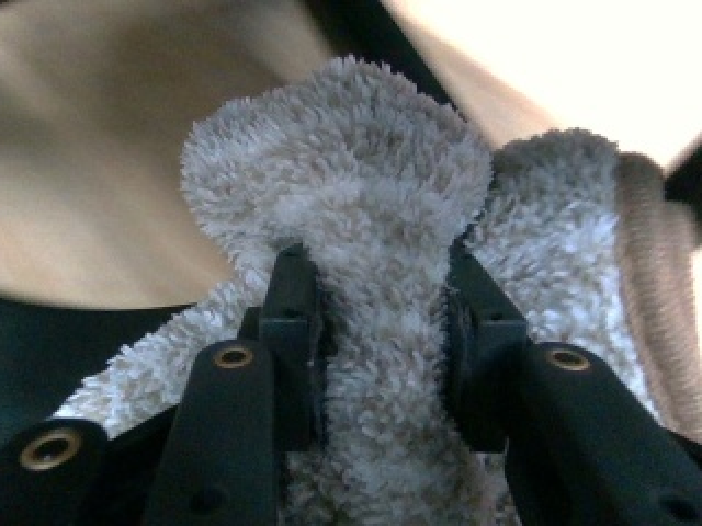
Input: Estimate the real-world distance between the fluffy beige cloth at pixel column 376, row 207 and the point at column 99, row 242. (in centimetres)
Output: Looks like 8.8 centimetres.
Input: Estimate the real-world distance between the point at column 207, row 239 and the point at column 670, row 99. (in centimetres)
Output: Looks like 22.3 centimetres.
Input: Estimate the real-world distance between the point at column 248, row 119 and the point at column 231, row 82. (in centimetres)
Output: Looks like 8.8 centimetres.
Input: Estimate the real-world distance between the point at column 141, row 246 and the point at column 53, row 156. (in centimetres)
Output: Looks like 4.8 centimetres.
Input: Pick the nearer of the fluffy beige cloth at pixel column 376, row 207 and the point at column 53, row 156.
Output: The fluffy beige cloth at pixel column 376, row 207 is in front.
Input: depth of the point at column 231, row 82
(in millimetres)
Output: It's about 185 millimetres away.
